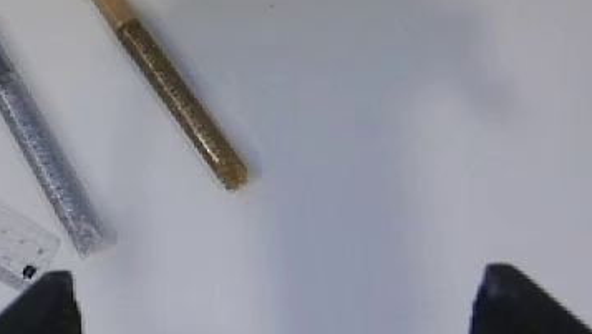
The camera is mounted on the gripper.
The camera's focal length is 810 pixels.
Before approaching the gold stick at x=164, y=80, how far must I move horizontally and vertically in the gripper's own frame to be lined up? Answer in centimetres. Left: 4.7 cm / down: 7.4 cm
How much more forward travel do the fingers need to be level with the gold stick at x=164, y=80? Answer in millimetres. 271 mm
